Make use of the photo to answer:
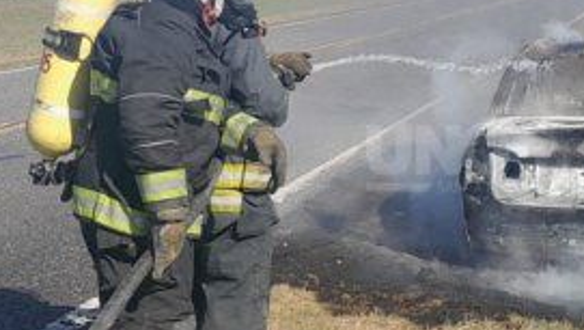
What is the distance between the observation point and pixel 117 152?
389 cm

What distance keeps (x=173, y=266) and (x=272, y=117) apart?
661 mm

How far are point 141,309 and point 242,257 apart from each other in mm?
477

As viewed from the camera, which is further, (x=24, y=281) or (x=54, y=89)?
(x=24, y=281)

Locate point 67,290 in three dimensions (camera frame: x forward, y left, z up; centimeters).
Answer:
(626, 121, -68)

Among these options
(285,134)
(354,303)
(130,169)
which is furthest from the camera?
(285,134)

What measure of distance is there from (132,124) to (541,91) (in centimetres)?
399

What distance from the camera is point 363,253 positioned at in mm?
6977

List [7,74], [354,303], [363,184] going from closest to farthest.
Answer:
[354,303]
[363,184]
[7,74]

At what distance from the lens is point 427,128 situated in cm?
1225

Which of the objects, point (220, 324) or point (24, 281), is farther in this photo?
point (24, 281)

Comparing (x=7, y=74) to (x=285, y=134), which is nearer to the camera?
(x=285, y=134)

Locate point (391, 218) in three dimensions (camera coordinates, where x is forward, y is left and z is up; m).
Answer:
(8.00, -0.72, -0.39)

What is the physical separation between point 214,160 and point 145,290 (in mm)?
519

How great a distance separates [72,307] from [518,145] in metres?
2.55

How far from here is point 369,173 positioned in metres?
9.58

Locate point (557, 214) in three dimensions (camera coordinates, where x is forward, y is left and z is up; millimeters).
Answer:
(6019, -1467, -276)

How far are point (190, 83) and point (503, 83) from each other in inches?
149

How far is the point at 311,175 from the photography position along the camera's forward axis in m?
9.46

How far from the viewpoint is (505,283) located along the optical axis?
6271mm

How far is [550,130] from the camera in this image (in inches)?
238

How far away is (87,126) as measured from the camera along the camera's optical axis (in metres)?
4.07

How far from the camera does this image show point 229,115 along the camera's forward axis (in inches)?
159
